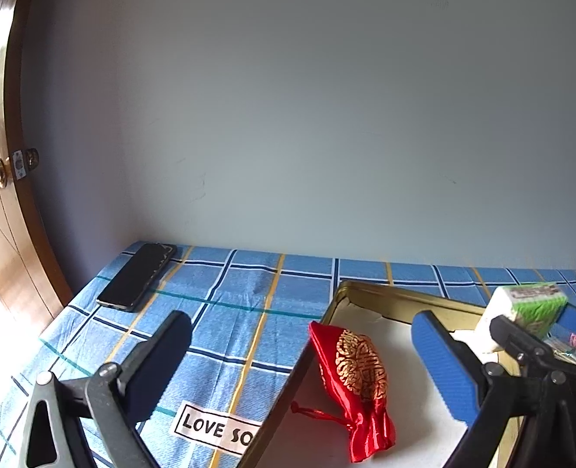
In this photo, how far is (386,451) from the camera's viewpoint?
0.142 meters

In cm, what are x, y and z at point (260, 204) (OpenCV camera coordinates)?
(-3.9, -4.2, 38.1)

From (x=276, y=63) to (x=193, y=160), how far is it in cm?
18.2

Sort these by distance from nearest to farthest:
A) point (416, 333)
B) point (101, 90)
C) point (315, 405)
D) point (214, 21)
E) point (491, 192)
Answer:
point (416, 333) < point (315, 405) < point (214, 21) < point (491, 192) < point (101, 90)

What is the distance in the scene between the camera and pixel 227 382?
0.215 m

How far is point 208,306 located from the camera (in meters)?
0.310

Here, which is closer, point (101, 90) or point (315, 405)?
point (315, 405)

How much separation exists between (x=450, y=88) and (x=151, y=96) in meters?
0.424

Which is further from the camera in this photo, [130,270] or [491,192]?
[130,270]

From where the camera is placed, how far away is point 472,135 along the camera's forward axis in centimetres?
27.7

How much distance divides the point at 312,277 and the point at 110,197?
40.0 centimetres

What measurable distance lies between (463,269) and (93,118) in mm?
692

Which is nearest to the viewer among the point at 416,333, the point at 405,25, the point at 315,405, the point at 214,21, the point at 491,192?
the point at 416,333

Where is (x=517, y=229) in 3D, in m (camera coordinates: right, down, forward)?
(0.378, -0.009, 0.316)

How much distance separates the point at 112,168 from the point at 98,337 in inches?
11.64

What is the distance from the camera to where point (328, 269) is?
1.220 ft

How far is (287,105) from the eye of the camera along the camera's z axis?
0.311 metres

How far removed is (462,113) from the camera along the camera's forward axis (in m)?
0.267

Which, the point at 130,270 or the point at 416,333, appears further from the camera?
the point at 130,270

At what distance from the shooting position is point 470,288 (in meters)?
0.313

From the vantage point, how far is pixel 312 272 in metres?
0.366

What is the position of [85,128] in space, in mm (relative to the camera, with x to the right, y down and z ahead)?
(-386, -200, 363)

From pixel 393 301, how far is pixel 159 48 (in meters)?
0.466
